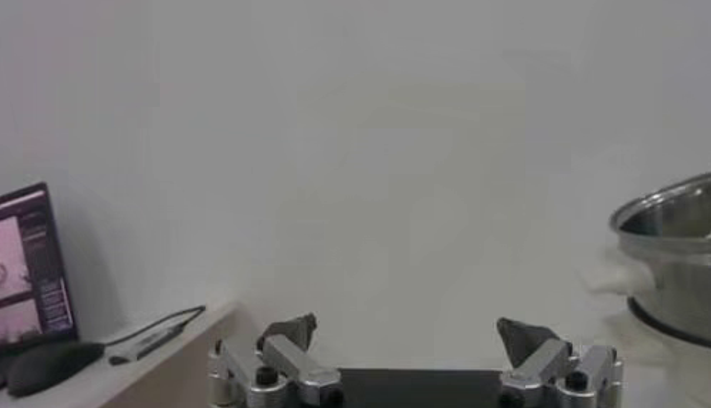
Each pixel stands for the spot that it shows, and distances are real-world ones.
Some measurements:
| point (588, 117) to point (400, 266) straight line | 0.338 m |
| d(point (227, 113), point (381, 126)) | 0.239 m |
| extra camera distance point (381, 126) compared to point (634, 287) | 0.362 m |
